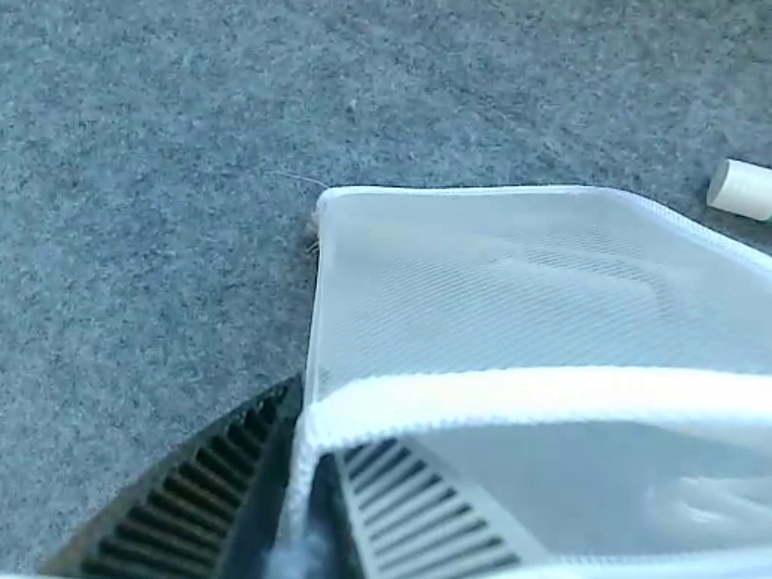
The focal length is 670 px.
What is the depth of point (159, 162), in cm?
32.1
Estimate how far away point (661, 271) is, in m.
0.268
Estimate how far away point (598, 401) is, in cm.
10.5
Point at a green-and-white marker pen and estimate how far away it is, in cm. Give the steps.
Position in the image: (757, 192)
Edges: (751, 217), (763, 167)
Apparent span = √((763 − 751)² + (217 − 167)²) = 51 px
Physical span ≈ 2.0 cm
Depth = focal length × physical span / apparent span = 670 × 2.0 / 51 = 26.3 cm
